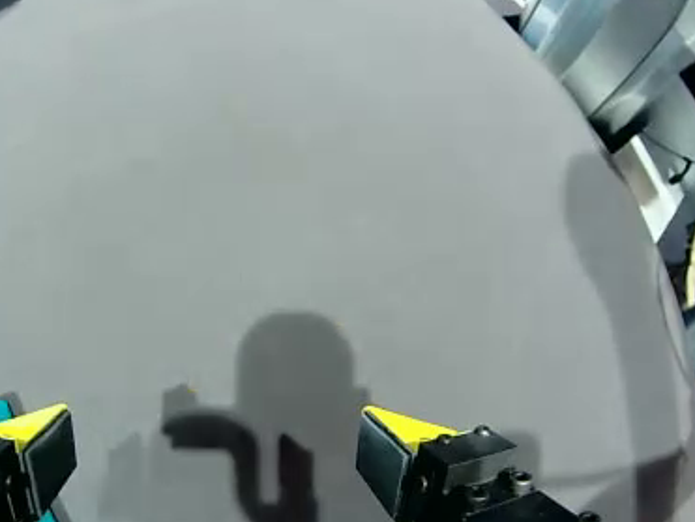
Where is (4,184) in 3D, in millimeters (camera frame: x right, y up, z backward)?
(-267, 67, -224)

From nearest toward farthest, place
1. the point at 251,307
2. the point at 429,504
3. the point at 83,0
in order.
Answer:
1. the point at 429,504
2. the point at 251,307
3. the point at 83,0

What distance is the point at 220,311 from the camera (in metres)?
0.239

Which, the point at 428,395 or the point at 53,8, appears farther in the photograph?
the point at 53,8

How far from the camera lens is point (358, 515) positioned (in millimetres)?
221

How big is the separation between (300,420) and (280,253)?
0.356ft

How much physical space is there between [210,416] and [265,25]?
1.104ft

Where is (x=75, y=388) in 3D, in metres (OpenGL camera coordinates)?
(-0.169, -0.084, -0.200)

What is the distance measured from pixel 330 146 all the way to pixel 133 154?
14.9 cm

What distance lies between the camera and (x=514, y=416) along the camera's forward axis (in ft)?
0.869

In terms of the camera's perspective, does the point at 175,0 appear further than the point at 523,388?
Yes

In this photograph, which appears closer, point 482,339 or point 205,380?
point 205,380

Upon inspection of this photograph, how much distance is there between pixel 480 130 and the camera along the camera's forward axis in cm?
33.4

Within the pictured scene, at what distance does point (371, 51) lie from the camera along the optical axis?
0.336 m

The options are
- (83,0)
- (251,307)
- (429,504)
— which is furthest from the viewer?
(83,0)

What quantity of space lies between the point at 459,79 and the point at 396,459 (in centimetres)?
35.7

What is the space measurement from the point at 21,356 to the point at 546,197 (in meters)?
0.441

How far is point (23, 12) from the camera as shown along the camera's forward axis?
0.280 metres

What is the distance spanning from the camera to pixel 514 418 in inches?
10.42

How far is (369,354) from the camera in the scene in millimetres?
253

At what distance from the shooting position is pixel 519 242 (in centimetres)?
30.7

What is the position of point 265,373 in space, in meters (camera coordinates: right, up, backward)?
(-0.049, -0.069, -0.234)

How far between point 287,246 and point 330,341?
0.069 meters
